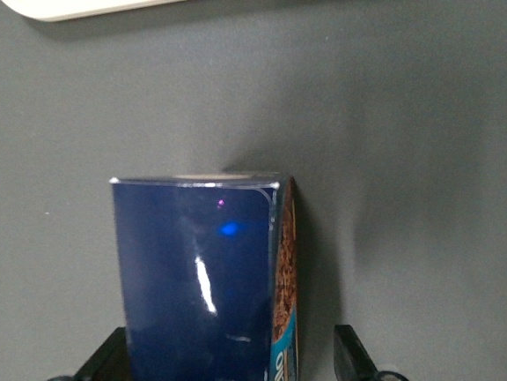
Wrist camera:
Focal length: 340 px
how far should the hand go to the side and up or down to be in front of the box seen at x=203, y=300 left 0.005m / up 0.034m
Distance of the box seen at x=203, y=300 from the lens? 0.110m
